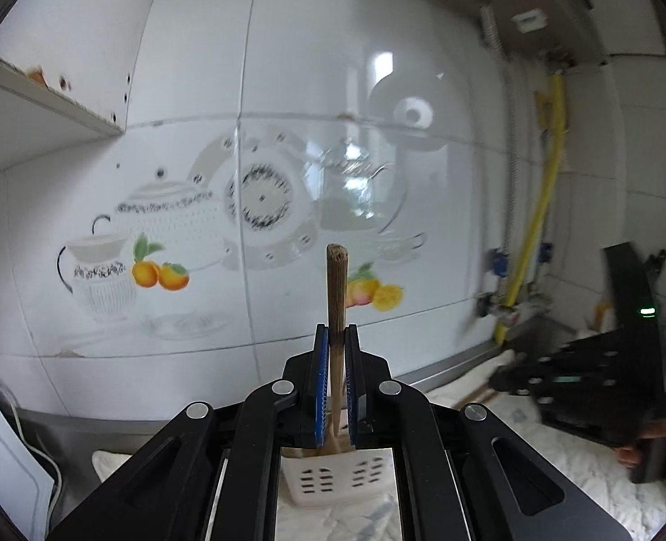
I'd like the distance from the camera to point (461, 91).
12.5 inches
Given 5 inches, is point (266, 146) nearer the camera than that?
Nope
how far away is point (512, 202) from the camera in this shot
13.8 inches
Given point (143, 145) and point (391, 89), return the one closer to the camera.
Point (143, 145)
